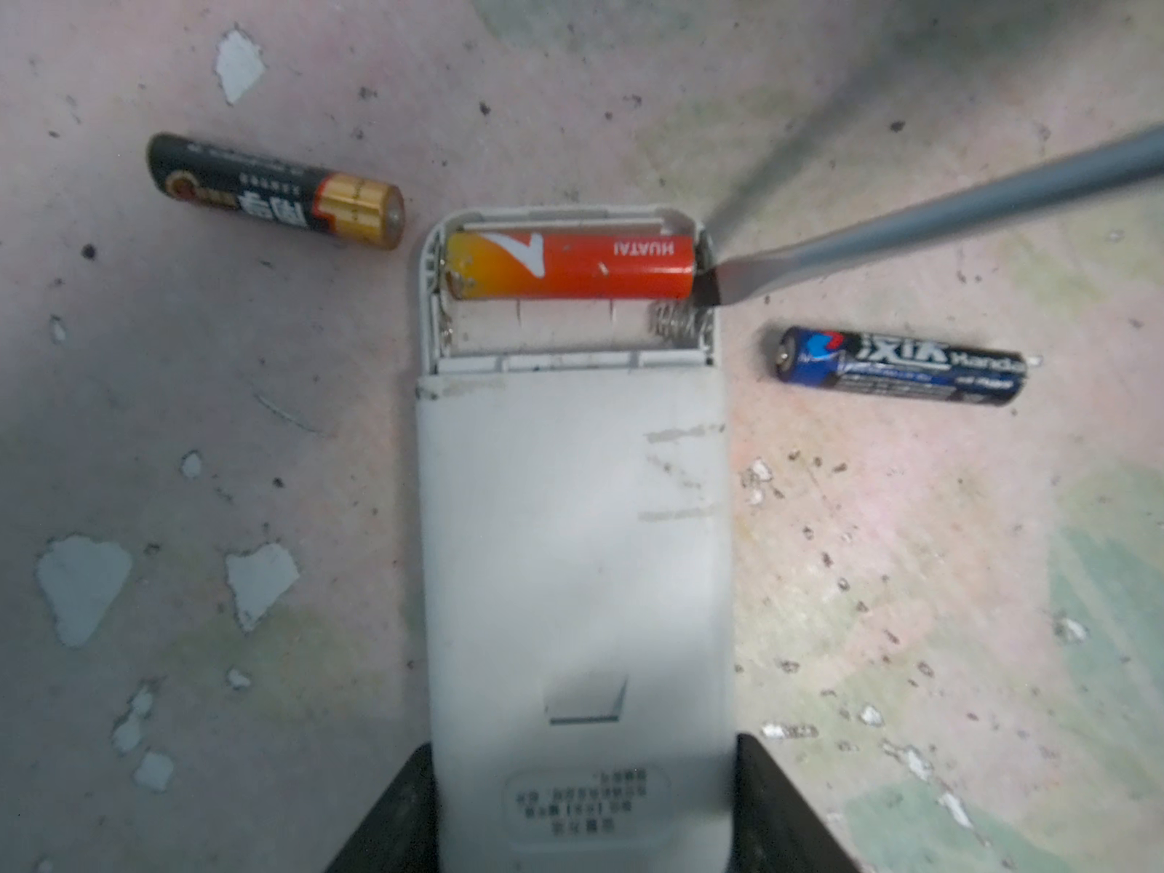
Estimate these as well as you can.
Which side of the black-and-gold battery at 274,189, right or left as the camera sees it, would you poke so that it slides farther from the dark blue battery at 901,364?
Right.
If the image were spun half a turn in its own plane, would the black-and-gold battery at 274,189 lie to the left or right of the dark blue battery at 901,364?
Right.
